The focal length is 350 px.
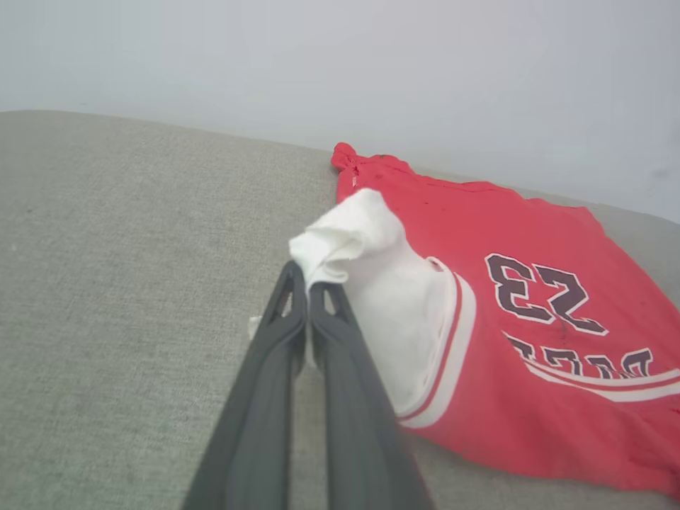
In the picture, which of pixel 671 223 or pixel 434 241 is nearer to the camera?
pixel 434 241

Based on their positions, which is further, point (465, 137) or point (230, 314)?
point (465, 137)

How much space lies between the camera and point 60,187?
0.904 ft

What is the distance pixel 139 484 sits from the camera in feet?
0.51

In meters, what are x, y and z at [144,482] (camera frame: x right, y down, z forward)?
(-0.091, 0.106, 0.155)

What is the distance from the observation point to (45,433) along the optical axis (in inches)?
6.15

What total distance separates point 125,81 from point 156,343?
0.54 metres

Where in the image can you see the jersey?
(468, 397)

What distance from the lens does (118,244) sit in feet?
0.79

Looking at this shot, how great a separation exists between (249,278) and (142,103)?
1.642 feet

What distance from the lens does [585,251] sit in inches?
14.83

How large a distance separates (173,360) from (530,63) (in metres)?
0.66

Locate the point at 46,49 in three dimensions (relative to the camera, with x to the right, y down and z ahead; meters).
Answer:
(-0.466, -0.326, 0.497)

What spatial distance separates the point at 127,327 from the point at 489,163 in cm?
67.2

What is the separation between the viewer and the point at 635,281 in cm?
35.2

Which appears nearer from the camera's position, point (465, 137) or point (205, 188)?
point (205, 188)

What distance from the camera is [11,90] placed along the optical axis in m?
0.53

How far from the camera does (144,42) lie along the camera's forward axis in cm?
50.2
